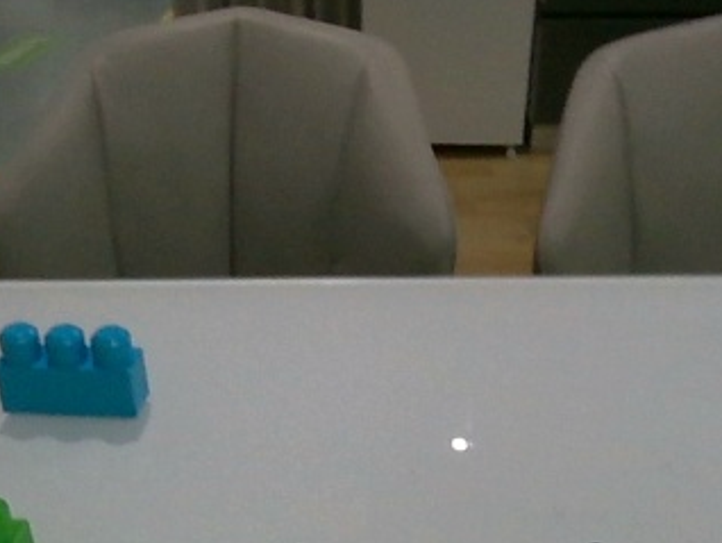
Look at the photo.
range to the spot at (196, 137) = 97.9 cm
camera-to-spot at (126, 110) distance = 96.8 cm
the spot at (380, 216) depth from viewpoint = 90.5 cm
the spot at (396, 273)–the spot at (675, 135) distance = 32.6 cm
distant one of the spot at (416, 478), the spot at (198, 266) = The spot at (198, 266)
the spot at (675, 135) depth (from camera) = 95.3 cm
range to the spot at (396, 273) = 89.7 cm
